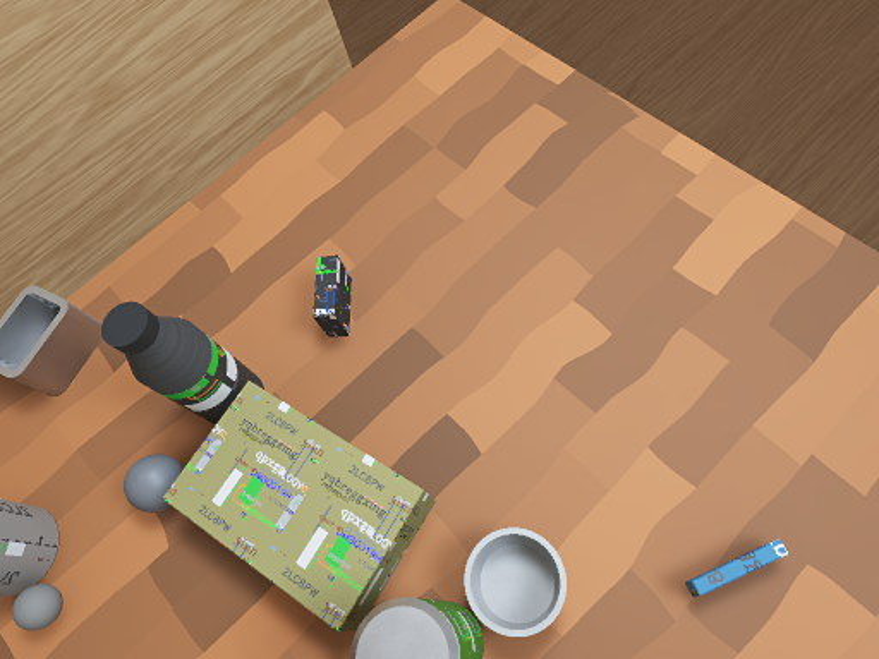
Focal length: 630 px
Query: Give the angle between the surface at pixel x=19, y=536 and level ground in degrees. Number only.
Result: 90
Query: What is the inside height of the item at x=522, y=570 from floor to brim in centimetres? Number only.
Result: 3.2
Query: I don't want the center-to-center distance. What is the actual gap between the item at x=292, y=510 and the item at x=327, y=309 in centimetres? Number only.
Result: 6.6
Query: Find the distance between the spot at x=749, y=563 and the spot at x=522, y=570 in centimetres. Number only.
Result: 14.0
